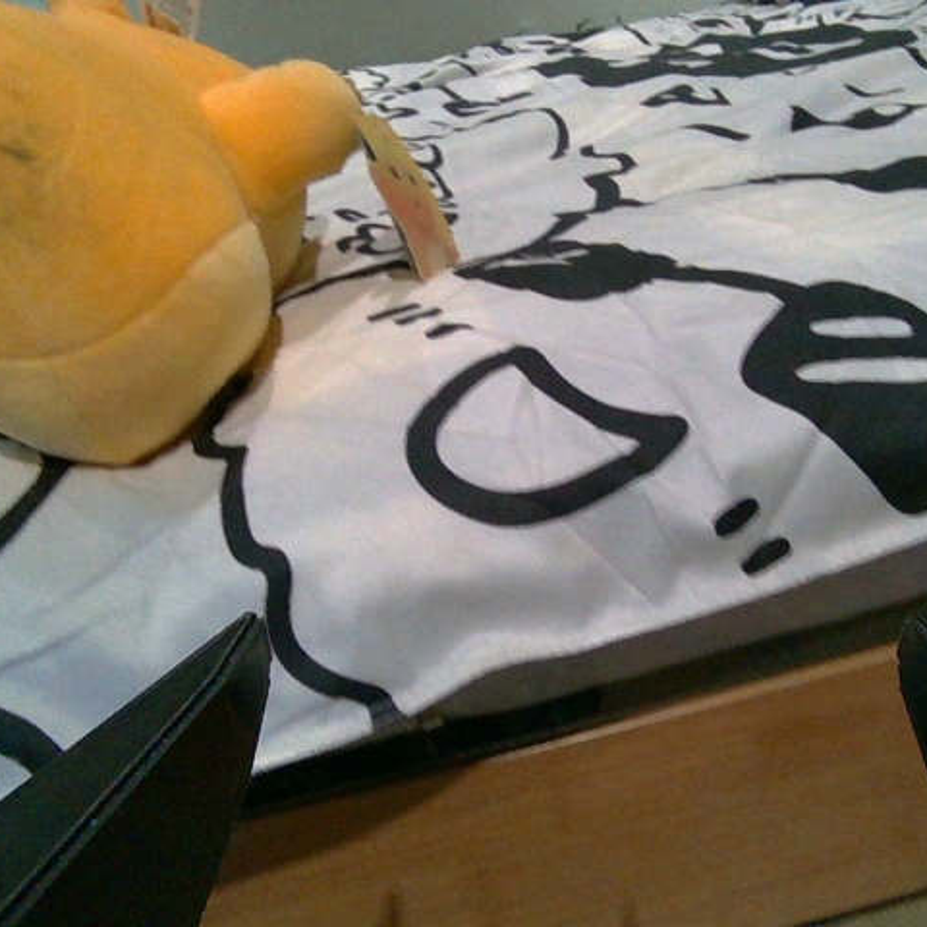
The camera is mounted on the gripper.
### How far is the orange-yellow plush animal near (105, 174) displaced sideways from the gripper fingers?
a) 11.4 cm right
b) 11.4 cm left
b)

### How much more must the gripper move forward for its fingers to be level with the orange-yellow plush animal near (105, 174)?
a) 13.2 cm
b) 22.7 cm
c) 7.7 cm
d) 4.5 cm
a)

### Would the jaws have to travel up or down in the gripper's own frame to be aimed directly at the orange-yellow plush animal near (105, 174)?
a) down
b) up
b)

